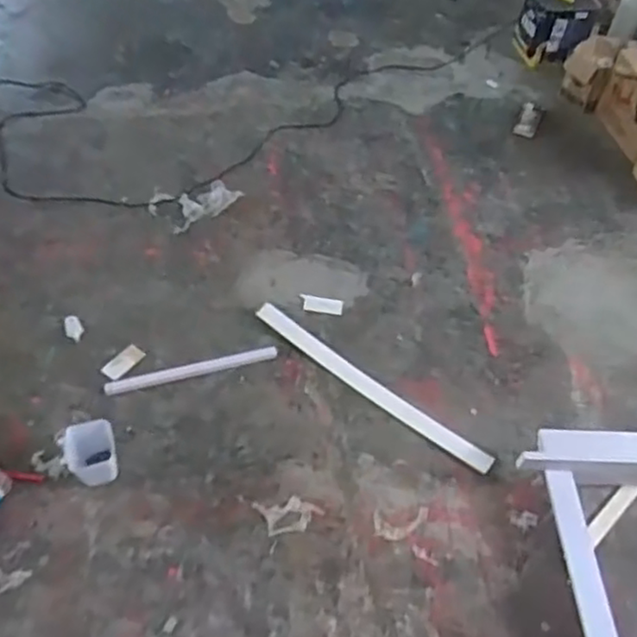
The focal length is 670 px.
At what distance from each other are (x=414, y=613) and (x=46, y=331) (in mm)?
1312

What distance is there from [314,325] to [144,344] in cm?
52.2

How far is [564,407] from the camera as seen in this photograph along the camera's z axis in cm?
190.1

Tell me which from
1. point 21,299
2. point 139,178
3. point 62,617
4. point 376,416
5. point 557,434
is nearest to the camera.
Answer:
point 62,617

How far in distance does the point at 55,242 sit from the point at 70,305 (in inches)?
12.13

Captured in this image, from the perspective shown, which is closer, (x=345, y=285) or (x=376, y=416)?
(x=376, y=416)

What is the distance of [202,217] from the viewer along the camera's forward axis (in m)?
2.371

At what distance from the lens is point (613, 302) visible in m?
2.243

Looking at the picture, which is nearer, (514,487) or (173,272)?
(514,487)

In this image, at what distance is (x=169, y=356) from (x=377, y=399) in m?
0.618

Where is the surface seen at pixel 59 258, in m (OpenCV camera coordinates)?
(-0.864, -0.200, 2.219)

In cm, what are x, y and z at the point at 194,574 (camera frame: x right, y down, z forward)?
(-28.9, 59.8, 155.7)

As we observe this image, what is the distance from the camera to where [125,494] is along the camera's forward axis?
1682 millimetres

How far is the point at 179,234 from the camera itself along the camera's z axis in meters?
2.309

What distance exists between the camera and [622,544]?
5.476 feet

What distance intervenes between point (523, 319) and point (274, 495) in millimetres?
978

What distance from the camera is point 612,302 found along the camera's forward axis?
88.34 inches

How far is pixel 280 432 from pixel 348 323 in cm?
45.4

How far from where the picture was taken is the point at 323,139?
106.85 inches

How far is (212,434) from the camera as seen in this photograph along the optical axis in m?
1.801

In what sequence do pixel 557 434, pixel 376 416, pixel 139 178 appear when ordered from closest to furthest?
1. pixel 557 434
2. pixel 376 416
3. pixel 139 178

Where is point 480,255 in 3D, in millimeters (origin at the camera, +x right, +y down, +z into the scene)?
(552, -213, 2274)
